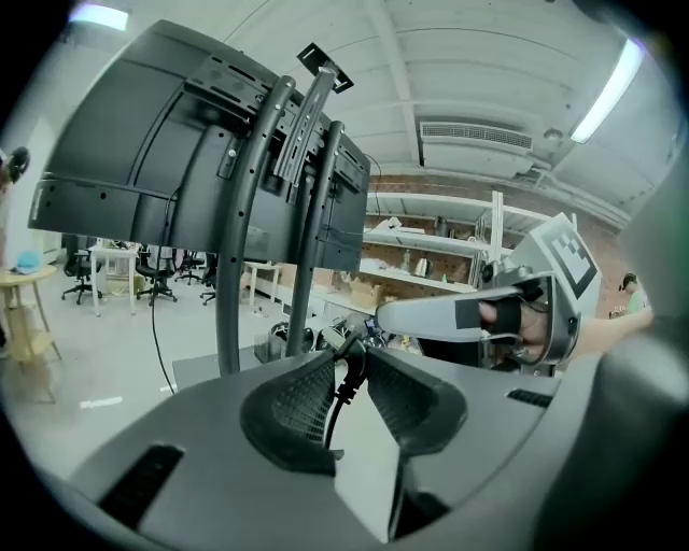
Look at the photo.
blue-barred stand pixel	not found
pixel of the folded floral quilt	folded floral quilt not visible
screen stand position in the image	(230, 301)
